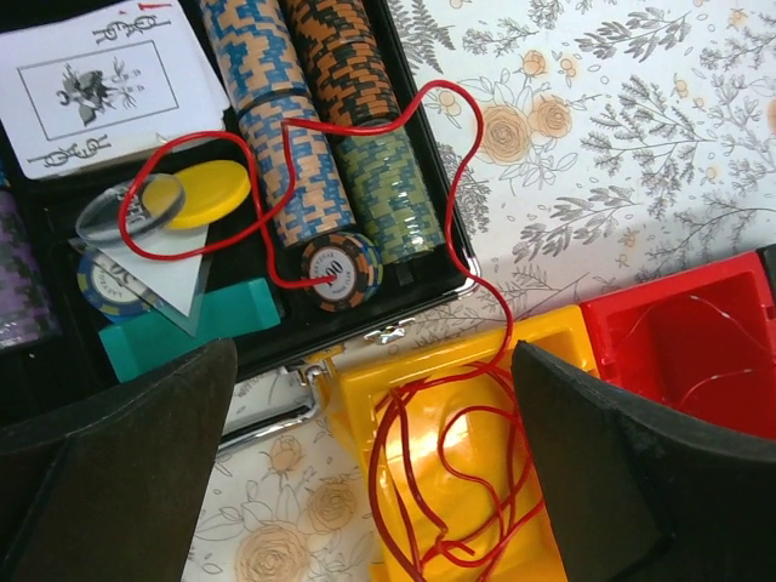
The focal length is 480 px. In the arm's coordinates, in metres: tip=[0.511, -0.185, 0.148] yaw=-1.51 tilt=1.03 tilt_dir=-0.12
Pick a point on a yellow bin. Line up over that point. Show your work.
Yellow bin: at (475, 448)
Spot straight below the gripper: (325, 353)
Error right in the image ~ 0.099 m
Error up in the image ~ -0.056 m
Image right, in the arm's axes = (cos(yaw), sin(yaw)) = (cos(-1.51), sin(-1.51)) = (0.061, -0.998)
Image up, in the arm's axes = (-sin(yaw), cos(yaw)) = (0.998, 0.061)
Move = error right * image right + error up * image up = 0.099 * (0.061, -0.998) + (-0.056) * (0.998, 0.061) = (-0.050, -0.102) m
New position = tip + move = (0.511, -0.185) + (-0.050, -0.102) = (0.461, -0.287) m
Length of the move = sqrt((-0.050)**2 + (-0.102)**2) = 0.114 m
Lined up to begin with (within 0.02 m)? 0.114 >= 0.02, so no
